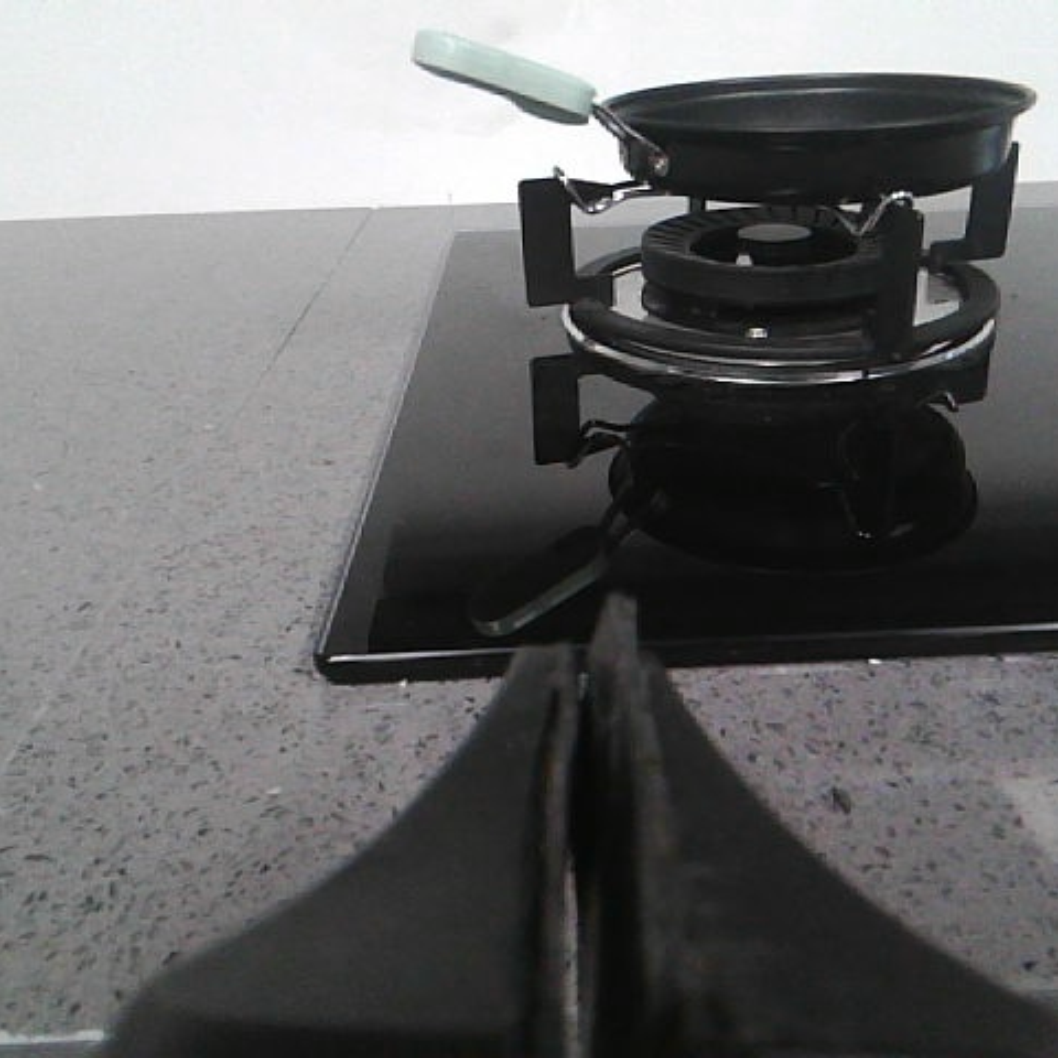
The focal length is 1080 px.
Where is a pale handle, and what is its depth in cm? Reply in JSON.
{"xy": [503, 67], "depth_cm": 35.8}
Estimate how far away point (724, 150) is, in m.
0.36
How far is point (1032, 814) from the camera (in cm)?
20.3
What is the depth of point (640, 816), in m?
0.08
